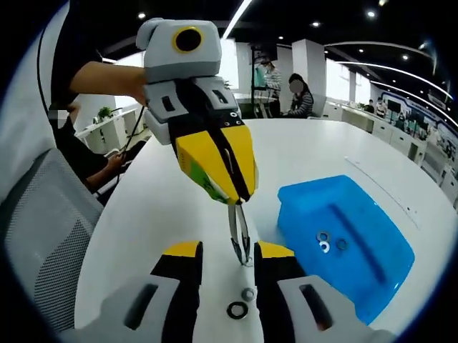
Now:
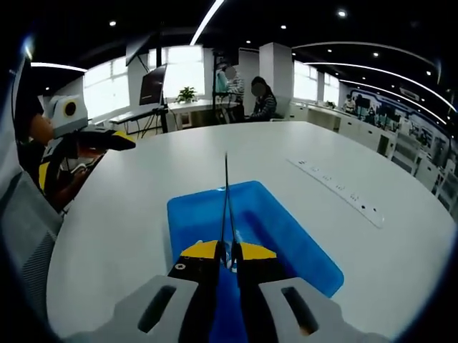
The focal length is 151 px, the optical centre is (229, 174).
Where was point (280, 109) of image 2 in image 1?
[315, 108]
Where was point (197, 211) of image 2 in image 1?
[299, 202]
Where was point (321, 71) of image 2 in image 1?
[353, 71]
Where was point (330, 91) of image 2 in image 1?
[361, 92]
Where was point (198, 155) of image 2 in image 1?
[262, 146]
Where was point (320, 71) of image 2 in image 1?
[351, 71]
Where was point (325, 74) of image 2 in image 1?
[357, 74]
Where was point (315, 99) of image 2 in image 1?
[347, 100]
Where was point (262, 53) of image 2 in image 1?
[295, 49]
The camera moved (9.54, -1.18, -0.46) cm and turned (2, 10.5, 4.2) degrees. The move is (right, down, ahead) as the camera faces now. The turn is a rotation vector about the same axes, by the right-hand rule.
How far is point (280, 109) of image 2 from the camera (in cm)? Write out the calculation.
Match in image 1: (315, 108)
Lens distortion: too large to triangulate
Depth ≈ 206.7 cm
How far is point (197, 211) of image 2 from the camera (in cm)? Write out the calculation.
Match in image 1: (299, 202)
Lens distortion: too large to triangulate
Depth ≈ 18.4 cm
